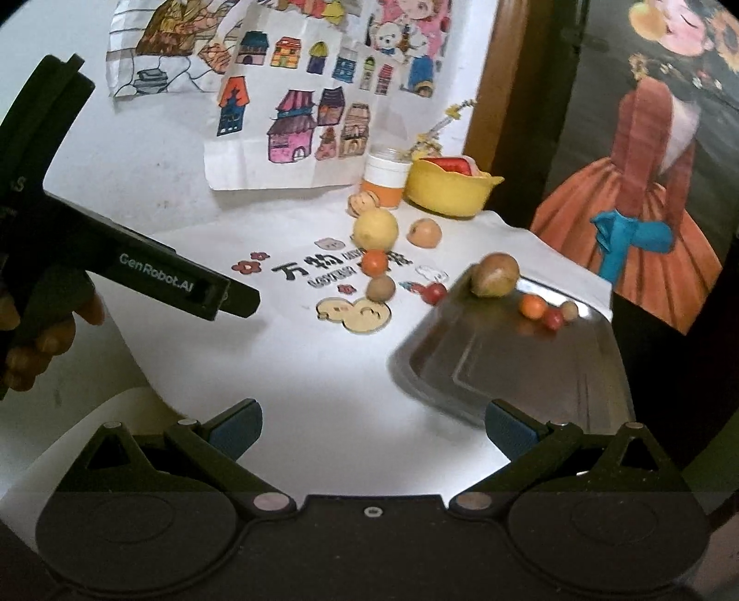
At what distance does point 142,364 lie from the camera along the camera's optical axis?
0.666 ft

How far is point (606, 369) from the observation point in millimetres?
295

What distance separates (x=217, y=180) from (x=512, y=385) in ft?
1.320

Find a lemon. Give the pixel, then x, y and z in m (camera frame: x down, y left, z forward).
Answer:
[375, 229], at (-0.107, -0.003, 0.403)

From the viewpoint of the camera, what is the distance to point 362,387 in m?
0.237

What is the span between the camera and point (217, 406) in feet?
0.637

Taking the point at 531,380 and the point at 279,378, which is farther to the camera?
the point at 531,380

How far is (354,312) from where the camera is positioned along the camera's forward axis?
31.2 centimetres

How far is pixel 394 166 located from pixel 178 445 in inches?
22.73

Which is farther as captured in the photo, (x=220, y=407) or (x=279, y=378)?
(x=279, y=378)

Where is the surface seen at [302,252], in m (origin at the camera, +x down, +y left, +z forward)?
(-0.078, 0.083, 0.395)

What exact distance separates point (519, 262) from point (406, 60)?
1.440 ft

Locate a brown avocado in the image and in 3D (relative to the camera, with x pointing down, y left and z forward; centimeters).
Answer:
[495, 273], at (-5.1, -13.7, 36.9)

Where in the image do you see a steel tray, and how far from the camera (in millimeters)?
(508,370), 281 millimeters

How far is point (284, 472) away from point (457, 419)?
12.0 centimetres

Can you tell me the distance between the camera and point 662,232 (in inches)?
26.37

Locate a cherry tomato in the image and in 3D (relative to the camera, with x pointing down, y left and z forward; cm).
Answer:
[435,292], at (-2.7, -6.3, 34.6)

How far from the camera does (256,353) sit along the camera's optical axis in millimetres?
241

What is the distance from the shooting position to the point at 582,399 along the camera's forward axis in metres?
0.257

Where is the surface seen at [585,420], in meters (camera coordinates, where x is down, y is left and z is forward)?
(0.082, -0.173, 0.234)

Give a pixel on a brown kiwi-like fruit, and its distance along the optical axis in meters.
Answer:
(380, 288), 0.325 meters

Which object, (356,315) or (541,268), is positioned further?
(541,268)
